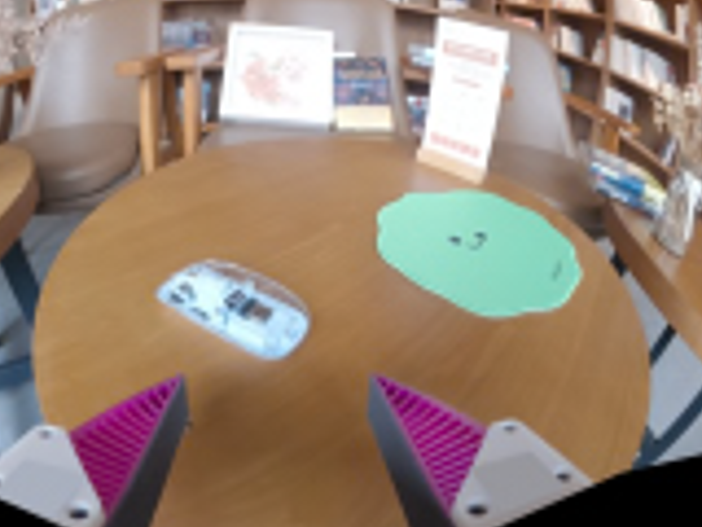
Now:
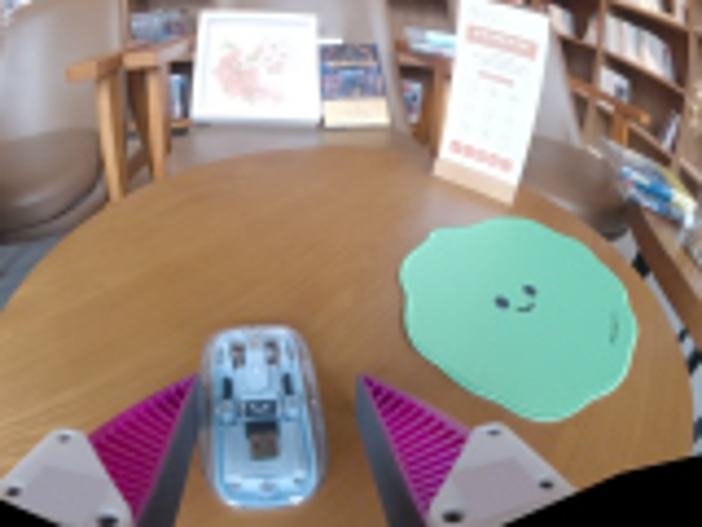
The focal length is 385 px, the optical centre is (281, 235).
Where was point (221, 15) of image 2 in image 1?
[248, 28]
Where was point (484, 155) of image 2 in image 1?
[458, 145]
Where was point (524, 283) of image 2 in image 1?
[476, 230]
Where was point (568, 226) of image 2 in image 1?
[527, 201]
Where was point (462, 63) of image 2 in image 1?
[440, 71]
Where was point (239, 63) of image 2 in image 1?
[263, 71]
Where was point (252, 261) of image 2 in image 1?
[269, 203]
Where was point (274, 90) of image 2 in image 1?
[293, 95]
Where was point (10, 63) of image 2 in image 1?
[53, 58]
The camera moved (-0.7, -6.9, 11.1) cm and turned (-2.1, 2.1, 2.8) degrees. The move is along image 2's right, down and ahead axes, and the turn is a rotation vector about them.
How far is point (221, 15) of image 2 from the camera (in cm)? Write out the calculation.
In image 1: (248, 28)
Lens distortion: too large to triangulate
Estimated depth: about 82.0 cm
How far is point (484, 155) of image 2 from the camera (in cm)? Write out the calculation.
In image 1: (458, 145)
Lens distortion: too large to triangulate
Estimated depth: about 39.7 cm
